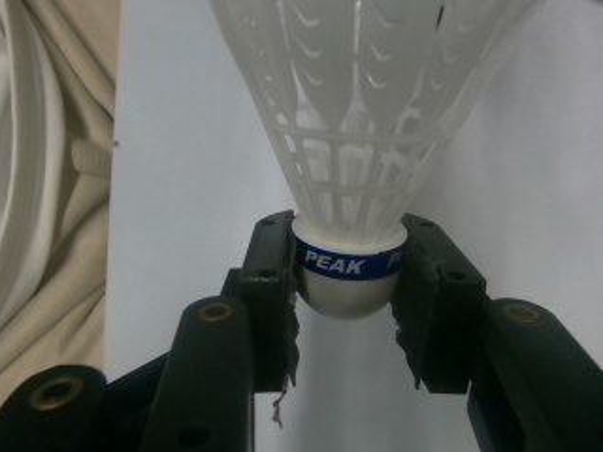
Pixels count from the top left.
Q: How far from the camera would you say the white sheet seen at (583, 189) is? (in inches) No need to be exact.
A: 8 in
Q: Tell me how far into the scene the surface at (178, 72) sits, measured from the camera. (in inches) No need to be exact.
A: 7 in
Q: Compared with the shuttlecock seen at (357, 142), is the surface at (566, 198) closer to the camera?
A: no
Q: Can you tell how far the surface at (392, 419) is from the camera? (in inches) No need to be exact.
A: 7 in
Q: Compute the depth of the surface at (351, 324) in camera coordinates. (in inches) No need to be exact.
A: 7 in
